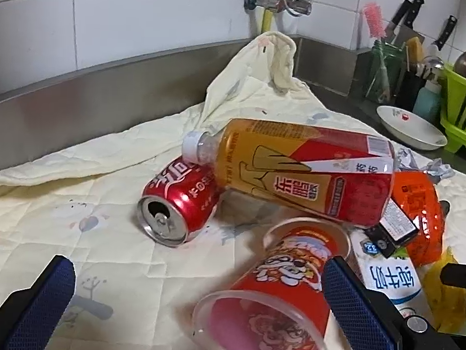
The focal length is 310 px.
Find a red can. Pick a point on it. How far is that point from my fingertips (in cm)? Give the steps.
Where the fingertips would meet: at (197, 252), depth ≈ 13.1 cm
Red can: at (179, 199), depth ≈ 25.3 cm
Forward = object depth − fingertip depth = 25.3 − 13.1 = 12.2 cm
Right of the fingertips ≈ -1.5 cm
Down from the fingertips ≈ -1.2 cm
Straight-line distance = √(forward² + right² + down²) = √(12.2² + (-1.5)² + (-1.2)²) = 12.4 cm
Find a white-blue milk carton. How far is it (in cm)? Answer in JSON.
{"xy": [389, 284], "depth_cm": 20.2}
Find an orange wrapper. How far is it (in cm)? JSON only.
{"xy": [419, 209], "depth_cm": 26.9}
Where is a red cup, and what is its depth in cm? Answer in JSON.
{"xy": [275, 299], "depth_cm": 15.3}
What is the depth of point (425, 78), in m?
0.622
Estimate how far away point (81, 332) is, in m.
0.199
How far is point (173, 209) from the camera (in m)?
0.250
